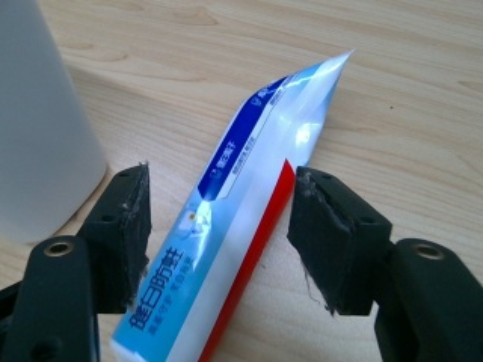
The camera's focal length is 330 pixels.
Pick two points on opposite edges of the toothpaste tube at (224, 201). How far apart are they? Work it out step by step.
True size ~ 3.9 cm
Edge pixels: (197, 186), (272, 227)
Size in pixels = sqrt((272 - 197)**2 + (227 - 186)**2) = 85 px
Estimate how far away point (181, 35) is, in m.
0.253
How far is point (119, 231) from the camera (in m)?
0.072
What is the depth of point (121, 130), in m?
0.209
